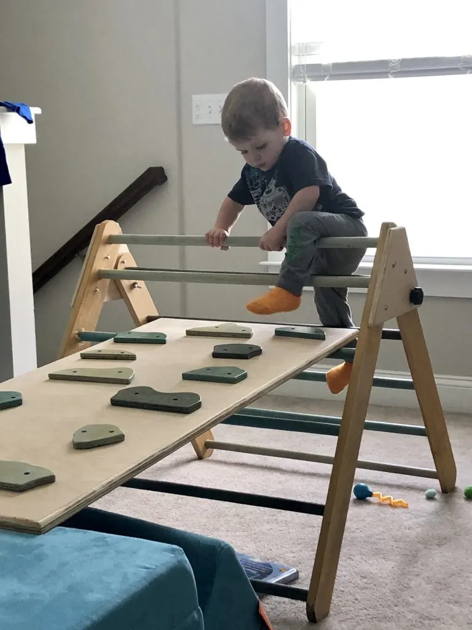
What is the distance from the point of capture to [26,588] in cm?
74

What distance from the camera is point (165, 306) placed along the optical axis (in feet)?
9.70

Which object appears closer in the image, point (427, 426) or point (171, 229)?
point (427, 426)

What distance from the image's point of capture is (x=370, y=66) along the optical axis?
2.59 meters

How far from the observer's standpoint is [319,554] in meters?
1.42

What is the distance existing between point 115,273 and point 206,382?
0.61 m

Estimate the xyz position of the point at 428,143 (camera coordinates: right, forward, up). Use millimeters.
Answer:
(635, 2625, 566)

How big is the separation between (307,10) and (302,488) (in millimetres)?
1575

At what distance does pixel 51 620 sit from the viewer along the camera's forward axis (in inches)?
27.1

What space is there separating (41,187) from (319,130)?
3.61 feet

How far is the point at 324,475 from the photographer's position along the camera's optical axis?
2.13 meters

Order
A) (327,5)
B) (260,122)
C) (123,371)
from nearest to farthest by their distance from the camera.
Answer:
(123,371)
(260,122)
(327,5)

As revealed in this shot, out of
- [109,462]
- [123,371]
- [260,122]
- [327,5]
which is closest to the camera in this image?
[109,462]

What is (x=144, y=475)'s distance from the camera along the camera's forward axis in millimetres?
2180

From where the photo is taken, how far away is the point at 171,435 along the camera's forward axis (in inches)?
41.0

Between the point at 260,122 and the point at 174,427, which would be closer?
the point at 174,427

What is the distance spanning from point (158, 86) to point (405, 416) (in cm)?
143

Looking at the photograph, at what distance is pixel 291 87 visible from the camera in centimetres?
271

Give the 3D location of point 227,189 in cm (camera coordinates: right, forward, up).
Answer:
(-3, 280, 44)

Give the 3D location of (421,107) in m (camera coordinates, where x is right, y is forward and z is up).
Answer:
(0.61, 2.61, 0.68)

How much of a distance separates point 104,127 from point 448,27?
125cm

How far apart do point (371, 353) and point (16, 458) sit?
0.73m
